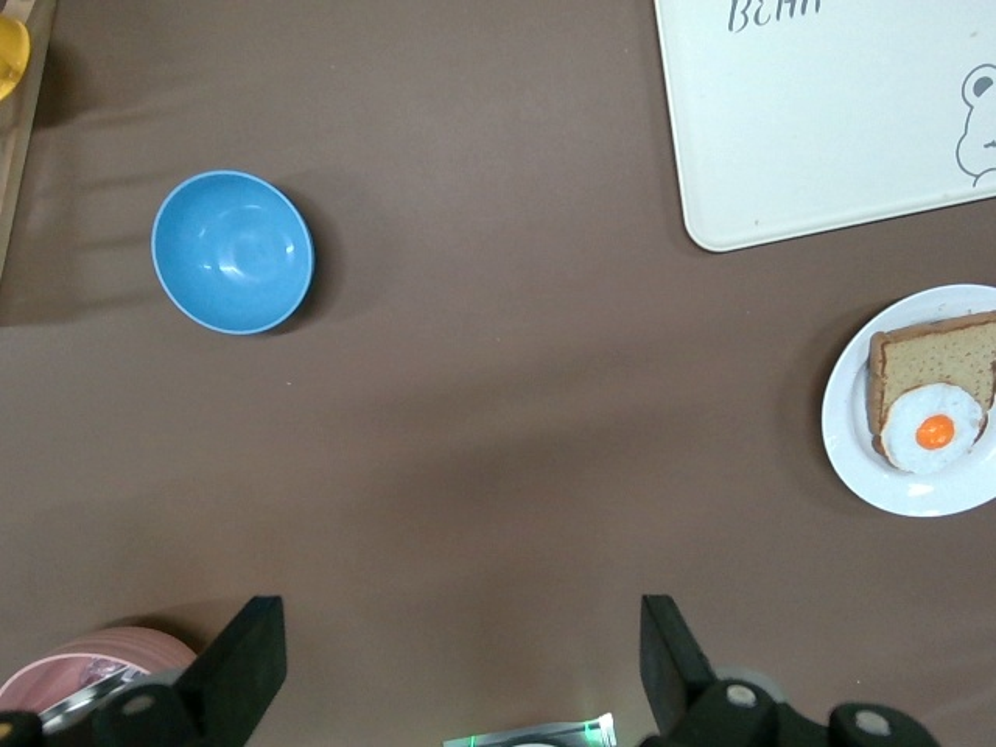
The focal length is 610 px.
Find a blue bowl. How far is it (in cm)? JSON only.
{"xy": [232, 251], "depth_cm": 53.9}
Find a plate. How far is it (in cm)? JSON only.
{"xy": [847, 444], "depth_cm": 57.4}
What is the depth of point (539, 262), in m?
0.551
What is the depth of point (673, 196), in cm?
53.7
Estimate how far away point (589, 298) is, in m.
0.559
